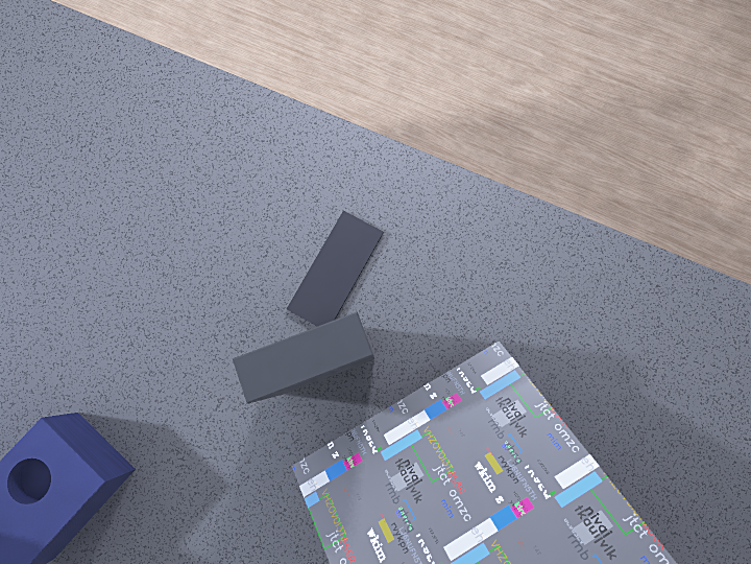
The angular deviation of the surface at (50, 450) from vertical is 90 degrees.
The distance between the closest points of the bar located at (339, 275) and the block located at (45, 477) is 15 cm.
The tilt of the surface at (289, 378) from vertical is 90 degrees.
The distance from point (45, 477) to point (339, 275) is 23 cm.
